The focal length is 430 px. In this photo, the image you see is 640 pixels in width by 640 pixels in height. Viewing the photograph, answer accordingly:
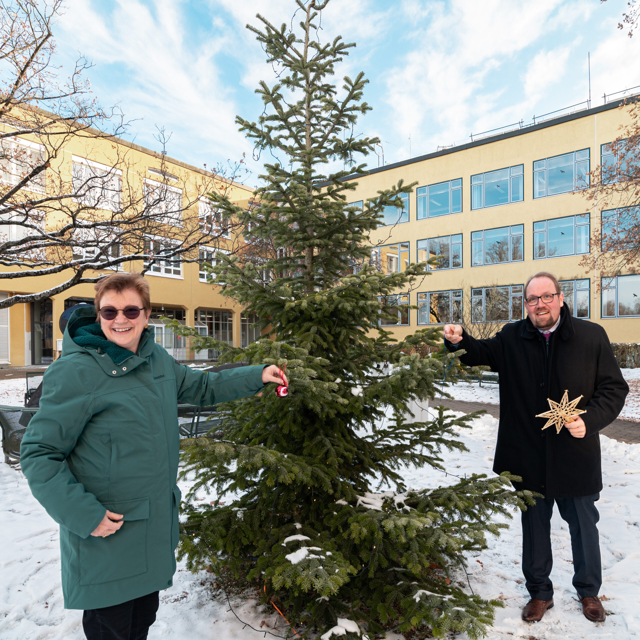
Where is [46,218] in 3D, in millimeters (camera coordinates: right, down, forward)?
(-6477, -2414, 10133)

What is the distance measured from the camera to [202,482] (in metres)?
2.96

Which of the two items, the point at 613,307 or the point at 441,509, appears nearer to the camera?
the point at 441,509

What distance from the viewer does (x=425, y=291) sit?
27.3 m

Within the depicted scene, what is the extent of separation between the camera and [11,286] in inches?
875

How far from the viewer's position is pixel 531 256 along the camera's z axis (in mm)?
23594

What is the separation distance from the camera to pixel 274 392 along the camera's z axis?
116 inches

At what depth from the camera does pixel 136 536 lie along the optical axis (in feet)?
6.02

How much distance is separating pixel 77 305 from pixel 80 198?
1055 cm

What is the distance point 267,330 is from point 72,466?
243 centimetres

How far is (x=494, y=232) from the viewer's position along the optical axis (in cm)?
2494

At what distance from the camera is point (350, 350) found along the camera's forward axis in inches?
140

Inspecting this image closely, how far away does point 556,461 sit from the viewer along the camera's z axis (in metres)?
2.88

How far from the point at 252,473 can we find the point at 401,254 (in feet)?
87.8

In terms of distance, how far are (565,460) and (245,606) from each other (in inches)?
97.4

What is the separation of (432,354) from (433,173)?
26.4 m

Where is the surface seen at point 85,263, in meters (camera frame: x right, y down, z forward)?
(-4.76, -1.14, 8.69)

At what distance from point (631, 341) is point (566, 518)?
22.0 m

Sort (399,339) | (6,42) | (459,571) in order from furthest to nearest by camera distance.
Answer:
1. (399,339)
2. (6,42)
3. (459,571)

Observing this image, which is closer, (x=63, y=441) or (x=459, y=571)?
(x=63, y=441)

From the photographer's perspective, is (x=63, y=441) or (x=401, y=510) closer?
(x=63, y=441)

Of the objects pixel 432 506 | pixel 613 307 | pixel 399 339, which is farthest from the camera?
pixel 399 339

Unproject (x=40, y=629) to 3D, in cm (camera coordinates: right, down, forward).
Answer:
(-183, 203, 280)
